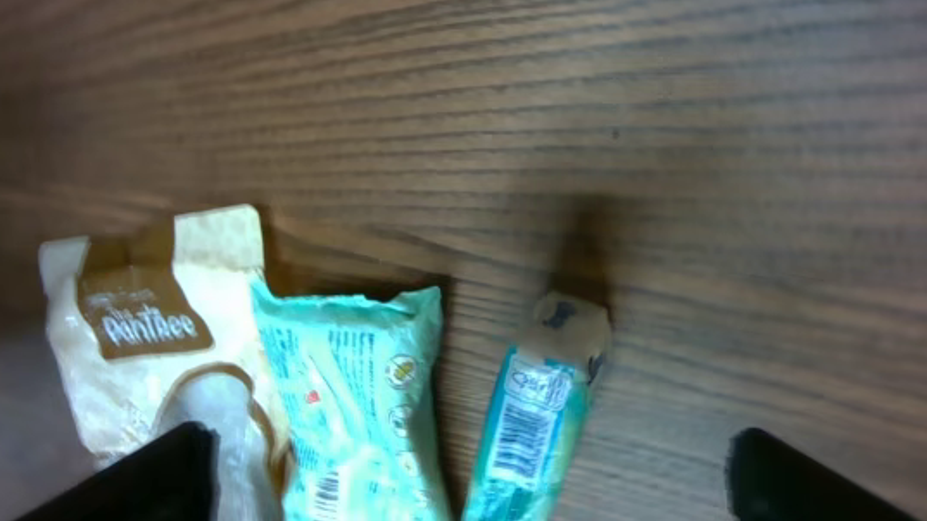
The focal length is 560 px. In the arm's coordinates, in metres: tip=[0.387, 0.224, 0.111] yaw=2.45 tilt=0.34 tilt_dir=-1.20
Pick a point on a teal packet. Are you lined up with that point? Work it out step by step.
Teal packet: pixel (539, 404)
Where the gripper would land: (584, 265)
Error right in the image ≈ -0.003 m
Error up in the image ≈ -0.027 m
Image right, in the arm's axes = (cos(yaw), sin(yaw)) = (cos(2.45), sin(2.45)) = (-0.770, 0.638)
Image up, in the arm's axes = (-sin(yaw), cos(yaw)) = (-0.638, -0.770)
Move = error right × image right + error up × image up = -0.003 × (-0.770, 0.638) + (-0.027) × (-0.638, -0.770) = (0.020, 0.019) m
Target = tip + move = (0.387, 0.224) + (0.020, 0.019) = (0.407, 0.243) m
Length of the move = √(0.020² + 0.019²) = 0.028 m
Lined up (within 0.02 m)? 0.028 ≥ 0.02, so no
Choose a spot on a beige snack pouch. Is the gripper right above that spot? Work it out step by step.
Beige snack pouch: pixel (152, 326)
Where the gripper would land: (584, 265)
Error right in the image ≈ -0.201 m
Error up in the image ≈ -0.049 m
Image right, in the arm's axes = (cos(yaw), sin(yaw)) = (cos(2.45), sin(2.45)) = (-0.770, 0.638)
Image up, in the arm's axes = (-sin(yaw), cos(yaw)) = (-0.638, -0.770)
Move = error right × image right + error up × image up = -0.201 × (-0.770, 0.638) + (-0.049) × (-0.638, -0.770) = (0.186, -0.091) m
Target = tip + move = (0.387, 0.224) + (0.186, -0.091) = (0.573, 0.133) m
Length of the move = √(0.186² + (-0.091)²) = 0.207 m
Lined up (within 0.02 m)? 0.207 ≥ 0.02, so no
